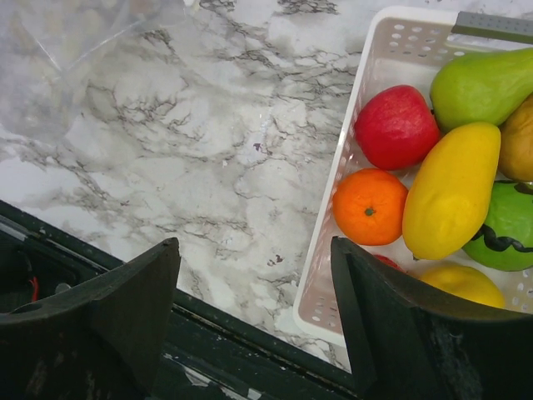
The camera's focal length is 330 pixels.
Physically, the yellow mango at x=448, y=197 is about 11.2 cm in length.
